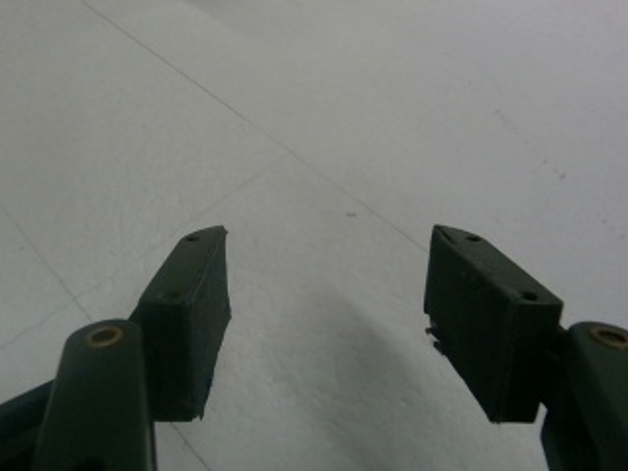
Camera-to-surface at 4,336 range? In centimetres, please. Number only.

11.5

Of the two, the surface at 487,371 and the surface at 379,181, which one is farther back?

surface at 379,181

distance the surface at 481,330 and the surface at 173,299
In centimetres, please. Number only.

5.4

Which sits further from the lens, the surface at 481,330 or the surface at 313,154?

surface at 313,154

